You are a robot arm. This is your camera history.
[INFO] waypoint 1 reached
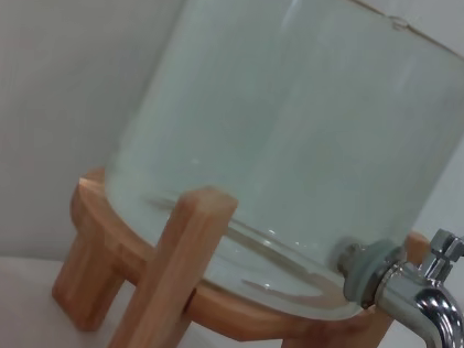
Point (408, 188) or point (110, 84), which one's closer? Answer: Point (408, 188) is nearer the lens.
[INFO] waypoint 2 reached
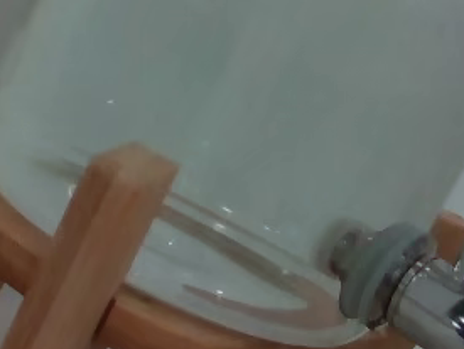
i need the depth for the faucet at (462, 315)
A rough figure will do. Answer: The depth is 11 in.
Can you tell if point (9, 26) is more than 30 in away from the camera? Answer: no
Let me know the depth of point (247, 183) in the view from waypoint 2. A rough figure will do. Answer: Somewhere near 11 in.
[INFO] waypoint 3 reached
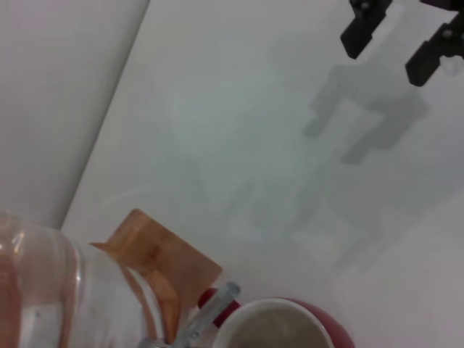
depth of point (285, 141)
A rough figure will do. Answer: Depth: 16 in.
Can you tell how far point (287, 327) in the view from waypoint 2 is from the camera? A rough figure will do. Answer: Approximately 12 in.
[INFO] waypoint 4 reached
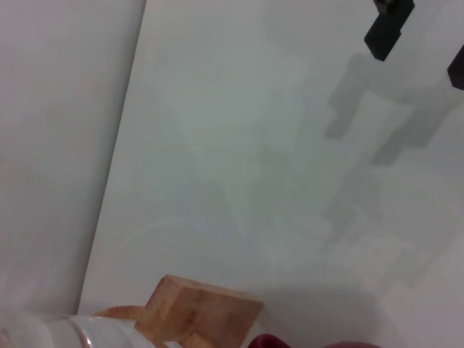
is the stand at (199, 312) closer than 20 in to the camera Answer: yes
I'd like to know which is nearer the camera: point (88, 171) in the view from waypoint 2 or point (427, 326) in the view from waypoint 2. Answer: It's point (88, 171) in the view from waypoint 2.
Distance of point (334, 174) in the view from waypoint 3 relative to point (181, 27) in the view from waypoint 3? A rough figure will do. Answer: That's roughly 10 in.
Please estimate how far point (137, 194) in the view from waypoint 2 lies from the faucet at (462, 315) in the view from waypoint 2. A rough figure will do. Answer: That's roughly 4 in.
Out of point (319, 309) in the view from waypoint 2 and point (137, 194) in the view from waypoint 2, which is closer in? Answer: It's point (137, 194) in the view from waypoint 2.
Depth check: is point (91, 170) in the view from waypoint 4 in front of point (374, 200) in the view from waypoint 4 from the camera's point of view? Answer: no
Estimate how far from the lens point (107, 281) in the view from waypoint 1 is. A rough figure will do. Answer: Its depth is about 15 in.
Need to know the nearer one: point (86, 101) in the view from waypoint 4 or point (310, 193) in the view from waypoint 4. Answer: Looks like point (310, 193) in the view from waypoint 4.
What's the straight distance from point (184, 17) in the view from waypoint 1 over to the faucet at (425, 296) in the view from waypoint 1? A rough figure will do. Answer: 6 in or so.
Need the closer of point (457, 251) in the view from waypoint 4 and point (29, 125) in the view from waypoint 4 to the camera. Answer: Point (457, 251) in the view from waypoint 4, I think.
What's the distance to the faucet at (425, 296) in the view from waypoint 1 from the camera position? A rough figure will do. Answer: 11 in.
